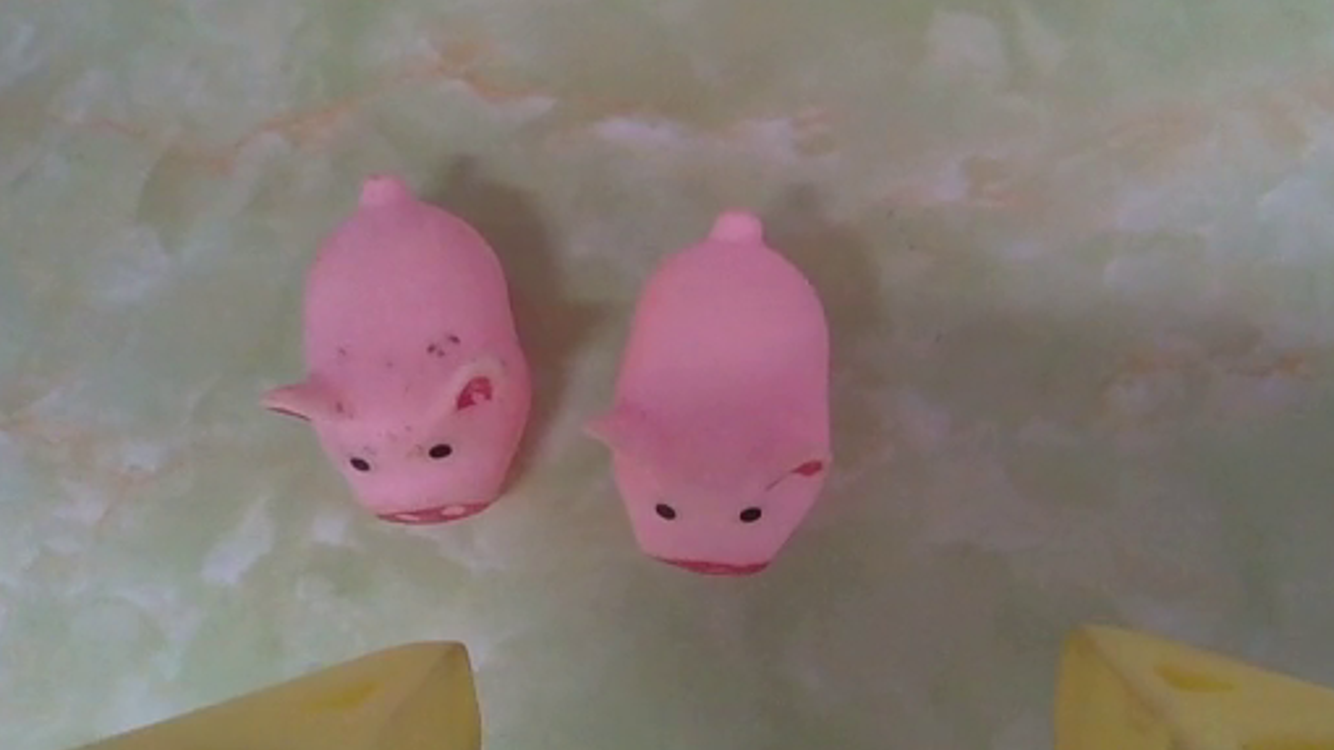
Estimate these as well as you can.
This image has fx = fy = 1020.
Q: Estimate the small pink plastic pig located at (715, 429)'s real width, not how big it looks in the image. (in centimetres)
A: 3.0cm
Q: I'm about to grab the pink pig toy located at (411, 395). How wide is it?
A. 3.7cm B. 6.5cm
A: A. 3.7cm
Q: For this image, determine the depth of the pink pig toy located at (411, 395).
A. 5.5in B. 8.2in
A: A. 5.5in
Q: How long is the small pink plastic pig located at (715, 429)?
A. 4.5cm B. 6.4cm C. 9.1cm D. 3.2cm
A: A. 4.5cm
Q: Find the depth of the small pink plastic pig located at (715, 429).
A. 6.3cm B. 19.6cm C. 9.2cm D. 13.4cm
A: D. 13.4cm
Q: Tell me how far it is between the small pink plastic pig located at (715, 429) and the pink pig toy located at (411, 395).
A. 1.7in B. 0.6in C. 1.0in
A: A. 1.7in
